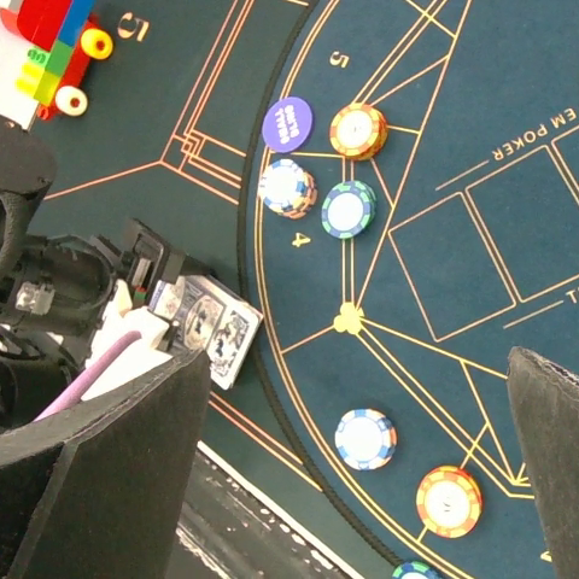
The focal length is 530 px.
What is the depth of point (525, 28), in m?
0.362
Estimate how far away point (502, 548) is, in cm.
32.8
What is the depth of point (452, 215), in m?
0.368
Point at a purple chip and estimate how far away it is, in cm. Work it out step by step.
Position in the image: (287, 123)
Opposite edges: (275, 149), (300, 99)
Size in pixels = √((300 - 275)² + (149 - 99)²) = 56 px
Physical size ≈ 4.6 cm
Depth = focal length × physical size / size in pixels = 530 × 4.6 / 56 = 43.5 cm
